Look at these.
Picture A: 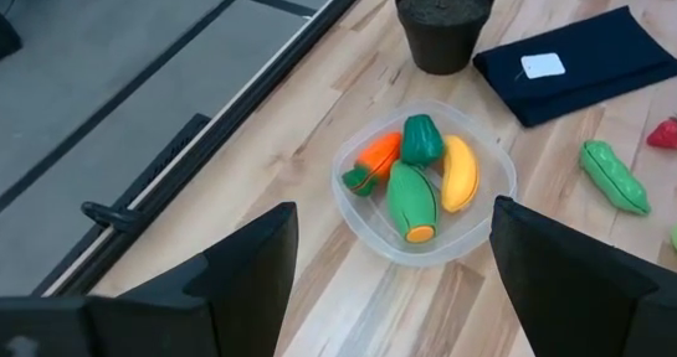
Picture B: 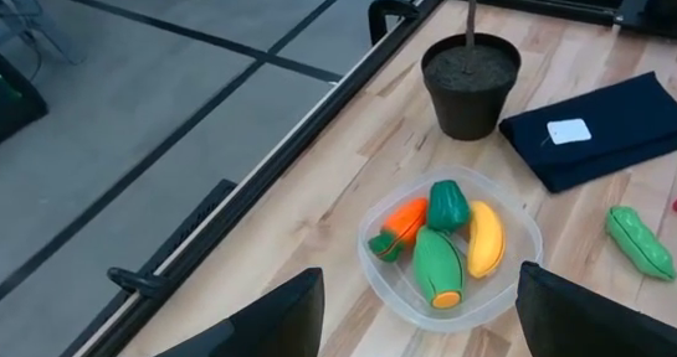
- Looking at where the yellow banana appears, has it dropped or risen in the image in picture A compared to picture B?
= risen
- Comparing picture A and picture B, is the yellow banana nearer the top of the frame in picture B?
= no
